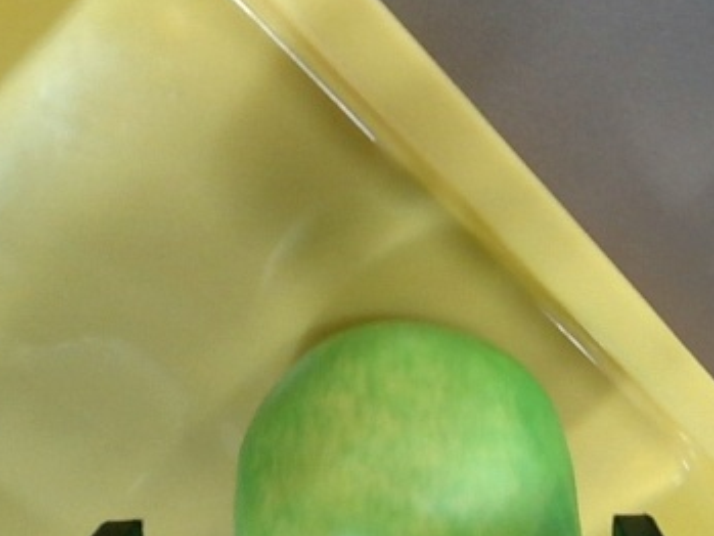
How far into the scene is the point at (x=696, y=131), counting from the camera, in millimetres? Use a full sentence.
The range from the camera to the point at (x=696, y=131) is 190mm.
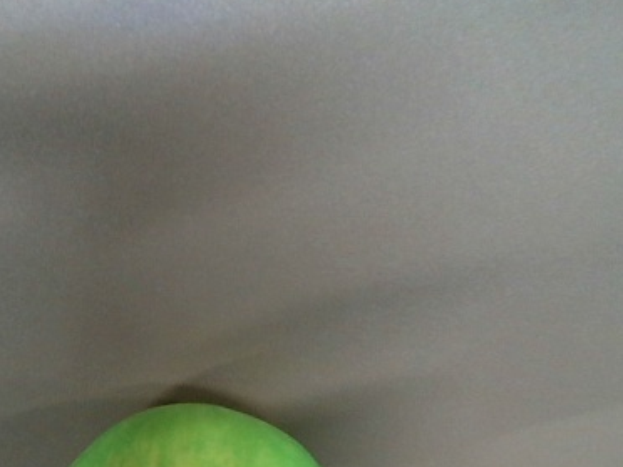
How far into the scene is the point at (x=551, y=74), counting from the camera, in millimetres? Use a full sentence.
The range from the camera to the point at (x=551, y=74) is 162mm.
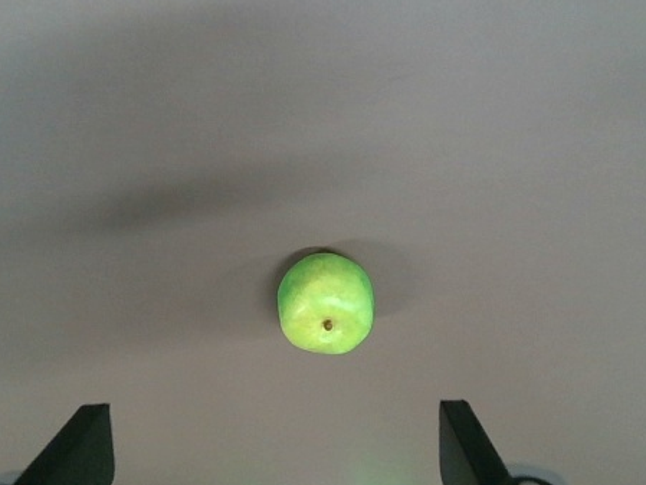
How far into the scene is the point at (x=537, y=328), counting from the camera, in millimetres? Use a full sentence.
The range from the camera to the point at (x=537, y=328) is 544mm.
